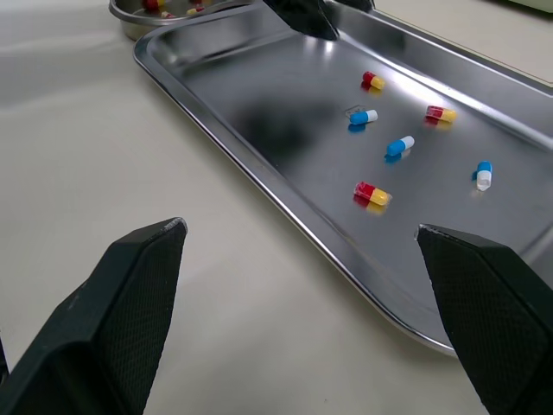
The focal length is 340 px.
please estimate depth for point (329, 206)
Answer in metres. approximately 0.182 m
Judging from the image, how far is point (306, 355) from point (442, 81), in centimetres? approximately 24.9 cm
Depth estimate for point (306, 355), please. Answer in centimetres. approximately 13.3 cm
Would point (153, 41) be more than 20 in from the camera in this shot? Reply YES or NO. NO
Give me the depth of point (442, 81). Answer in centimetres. approximately 27.4 cm
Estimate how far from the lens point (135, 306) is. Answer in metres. approximately 0.066 m
